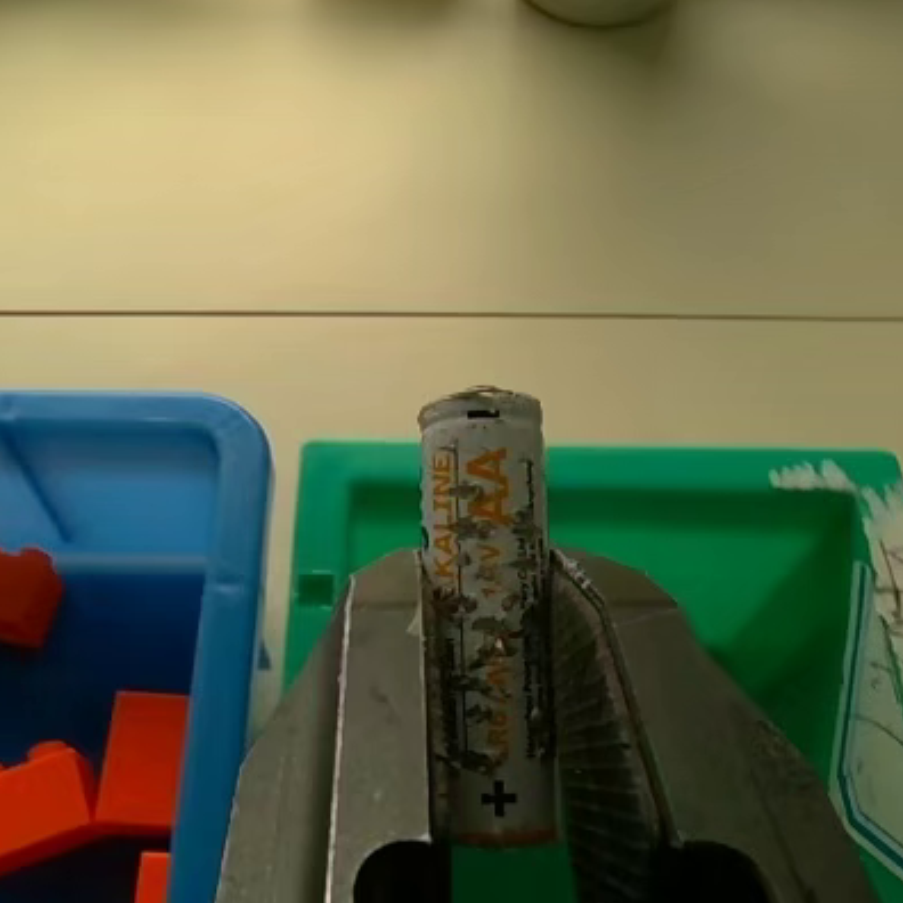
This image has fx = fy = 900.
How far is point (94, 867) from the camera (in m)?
0.21
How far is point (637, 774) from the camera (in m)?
0.06
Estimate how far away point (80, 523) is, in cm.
23.4
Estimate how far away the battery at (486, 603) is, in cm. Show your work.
True span ≈ 4.5 cm
Edge pixels: (479, 388), (495, 844)
Span in the image = sqrt((495 - 479)^2 + (844 - 388)^2) = 456 px
Distance from the camera = focal length * true span / span in the image = 900 * 4.5 / 456 = 8.9 cm
